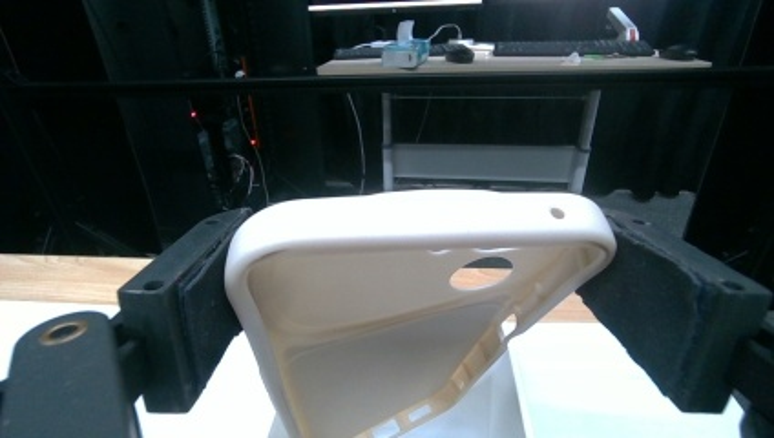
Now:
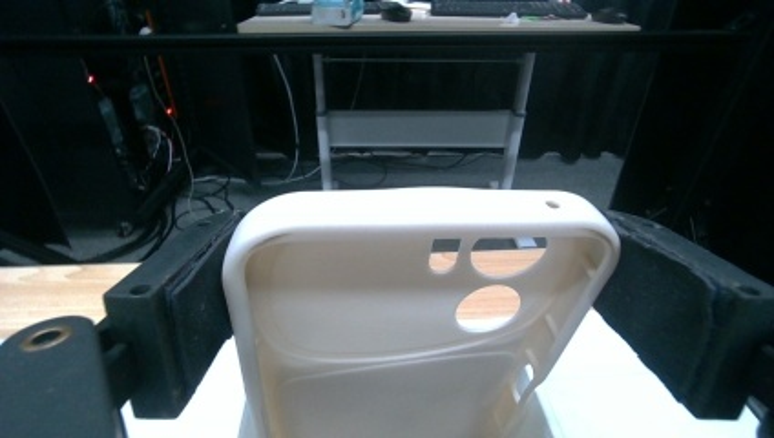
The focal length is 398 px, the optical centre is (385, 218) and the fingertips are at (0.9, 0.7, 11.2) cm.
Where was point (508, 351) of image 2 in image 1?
[496, 304]
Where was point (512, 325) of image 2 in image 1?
[501, 284]
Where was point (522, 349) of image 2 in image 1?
[510, 303]
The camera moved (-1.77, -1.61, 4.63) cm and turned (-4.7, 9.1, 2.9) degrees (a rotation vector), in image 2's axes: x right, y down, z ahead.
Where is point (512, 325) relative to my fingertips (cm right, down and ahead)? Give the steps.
Same point in image 1: (501, 284)
Lens distortion: small
Without the rotation = (501, 284) rotated by (4.7, -9.1, -2.9) degrees = (436, 245)
Shift in y = 245 - 325 = -80 px
Pixels from centre = 245 - 218 = 27 px
Depth = (focal length * move down - pixels from centre * move ahead) / shift = (398 * (-1.61) - 27 * 4.63) / (-80) = (-640.78 - 125.01) / (-80) = -765.79 / (-80) = 9.6 cm
Right of the camera = (x - centre x) * depth / focal length = (512 - 385) * 9.6 / 398 = 3.1 cm
Down from the camera = (y - centre y) * depth / focal length = (325 - 218) * 9.6 / 398 = 2.6 cm
Offset = (right, down, depth) - fingertips = (3.1, 2.6, 9.6) - (0.9, 0.7, 11.2) = (2.2, 1.9, -1.6) cm
Would closing now pinch that exact spot? maybe
